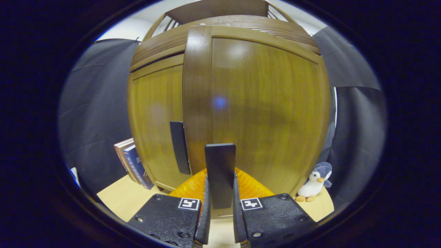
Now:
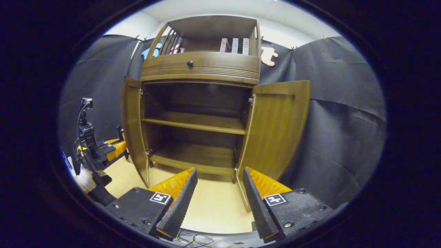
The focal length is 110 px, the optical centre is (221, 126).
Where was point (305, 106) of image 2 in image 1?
moved
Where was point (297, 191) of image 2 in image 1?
on the gripper
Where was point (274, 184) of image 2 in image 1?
on the gripper
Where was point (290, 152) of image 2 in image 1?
moved
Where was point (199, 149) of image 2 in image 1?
hidden
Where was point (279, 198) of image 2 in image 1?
on the gripper
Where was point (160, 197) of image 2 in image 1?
on the gripper
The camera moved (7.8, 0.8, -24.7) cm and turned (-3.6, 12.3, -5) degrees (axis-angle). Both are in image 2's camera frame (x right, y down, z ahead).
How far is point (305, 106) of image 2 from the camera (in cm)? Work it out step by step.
Match in image 1: it moved, so can't triangulate
Depth ≈ 14.5 cm
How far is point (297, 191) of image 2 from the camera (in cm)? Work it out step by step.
Match in image 1: it moves with the camera, so can't triangulate
Depth ≈ 6.2 cm
